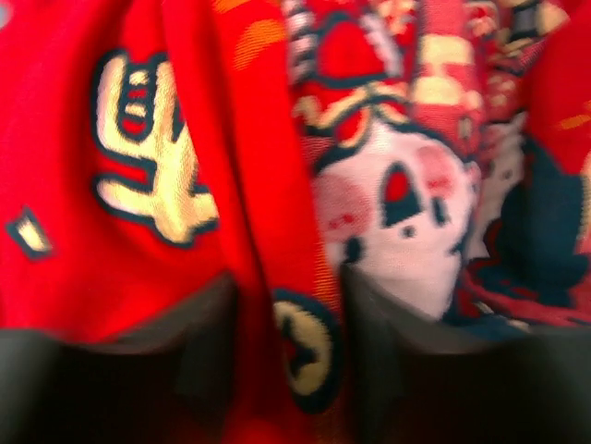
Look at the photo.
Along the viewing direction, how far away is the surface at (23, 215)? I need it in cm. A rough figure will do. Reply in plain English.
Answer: In this image, the depth of the surface at (23, 215) is roughly 14 centimeters.
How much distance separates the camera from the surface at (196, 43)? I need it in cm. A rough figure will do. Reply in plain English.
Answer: The depth of the surface at (196, 43) is 12 centimeters.
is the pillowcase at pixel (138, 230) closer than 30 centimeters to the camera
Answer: Yes.
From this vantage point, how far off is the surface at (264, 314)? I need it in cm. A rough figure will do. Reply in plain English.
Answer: Measured from the camera, the surface at (264, 314) is 12 centimeters away.
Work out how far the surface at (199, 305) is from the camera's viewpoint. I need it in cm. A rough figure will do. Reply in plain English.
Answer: The surface at (199, 305) sits 10 centimeters from the camera.
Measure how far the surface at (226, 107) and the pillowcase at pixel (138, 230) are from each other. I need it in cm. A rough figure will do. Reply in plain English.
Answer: As the crow flies, the surface at (226, 107) to the pillowcase at pixel (138, 230) is 6 centimeters.
